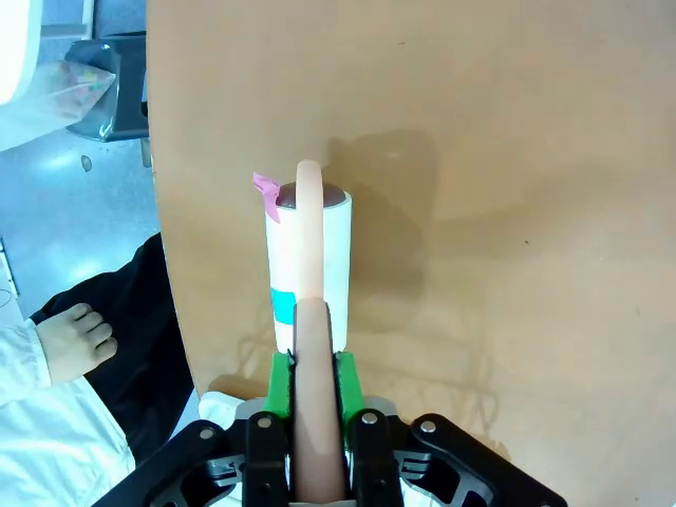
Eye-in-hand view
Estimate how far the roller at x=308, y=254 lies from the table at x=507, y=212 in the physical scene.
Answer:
129mm.
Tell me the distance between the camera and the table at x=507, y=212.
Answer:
212mm.
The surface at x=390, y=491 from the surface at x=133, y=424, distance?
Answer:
602mm.
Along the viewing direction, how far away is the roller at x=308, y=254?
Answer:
156mm.
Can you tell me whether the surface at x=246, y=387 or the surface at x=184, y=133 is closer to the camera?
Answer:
The surface at x=184, y=133.
